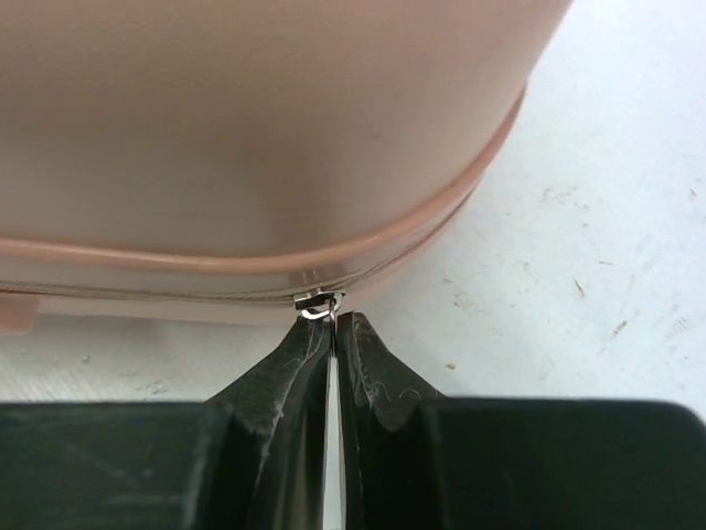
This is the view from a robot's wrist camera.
Does the camera see the pink shell at (211, 110) at a greater distance than the point at (601, 106)?
A. Yes
B. No
B
Less than 20 cm between the lens and the point at (510, 250)?
A. Yes
B. No
B
How far are the point at (510, 250) and the pink shell at (211, 110) from each other?
A. 22.0 cm
B. 30.9 cm
A
Along the viewing direction, how far away is the point at (690, 124)?
A. 62.7 cm
B. 32.1 cm
C. 16.4 cm
D. 8.4 cm
B
Measure how far the point at (690, 124) and the point at (595, 382) are from each other.
A. 19.5 cm
B. 9.8 cm
C. 5.0 cm
A
the camera and the point at (409, 118) less than 20 cm apart?
A. No
B. Yes
B
From the camera, how far is the point at (676, 97)?
A. 48.1 cm
B. 32.7 cm
B
Measure the straight-line distance from the point at (409, 118) to the point at (676, 97).
A. 90.7 cm
B. 53.9 cm
C. 152.8 cm
D. 32.0 cm
D
